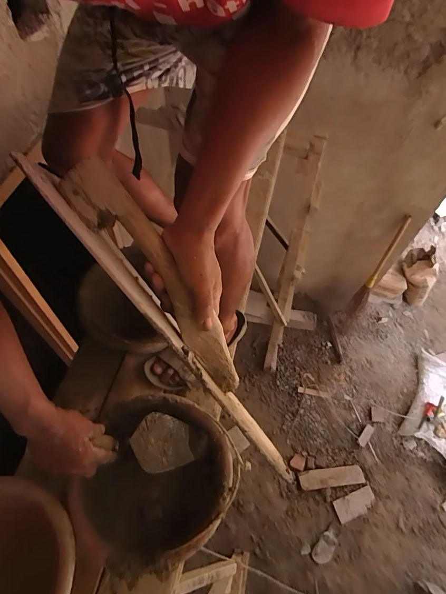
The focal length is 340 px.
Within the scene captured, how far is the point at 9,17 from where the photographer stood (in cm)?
83.7

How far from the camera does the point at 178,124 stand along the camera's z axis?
148.8 cm

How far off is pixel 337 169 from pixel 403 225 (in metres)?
0.609

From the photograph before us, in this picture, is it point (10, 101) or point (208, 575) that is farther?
point (208, 575)

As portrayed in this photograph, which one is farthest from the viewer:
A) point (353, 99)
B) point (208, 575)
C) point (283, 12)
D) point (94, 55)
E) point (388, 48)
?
point (353, 99)

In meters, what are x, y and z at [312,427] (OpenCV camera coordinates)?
(0.715, 1.048, 2.709)

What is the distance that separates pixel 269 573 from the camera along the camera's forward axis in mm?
2213

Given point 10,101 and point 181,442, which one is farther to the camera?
point 10,101

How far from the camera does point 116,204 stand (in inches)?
14.71

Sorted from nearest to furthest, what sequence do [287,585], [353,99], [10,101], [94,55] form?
[94,55] < [10,101] < [353,99] < [287,585]

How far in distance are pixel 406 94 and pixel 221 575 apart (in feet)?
7.886

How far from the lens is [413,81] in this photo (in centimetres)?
165.4

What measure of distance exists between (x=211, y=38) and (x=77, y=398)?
0.712 m

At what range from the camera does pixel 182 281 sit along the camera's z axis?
391mm

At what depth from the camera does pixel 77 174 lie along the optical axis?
0.361 metres

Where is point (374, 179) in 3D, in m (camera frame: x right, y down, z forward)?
(0.919, -0.714, 2.060)

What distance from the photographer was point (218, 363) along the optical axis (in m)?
0.411

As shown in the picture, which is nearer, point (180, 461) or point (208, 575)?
point (180, 461)

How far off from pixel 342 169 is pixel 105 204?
1.988m

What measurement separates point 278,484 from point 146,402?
90.07 inches

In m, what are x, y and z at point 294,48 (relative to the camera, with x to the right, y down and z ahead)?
(0.066, -0.231, 0.314)

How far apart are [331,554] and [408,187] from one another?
242.7 cm

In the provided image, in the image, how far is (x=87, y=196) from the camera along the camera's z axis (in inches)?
14.40
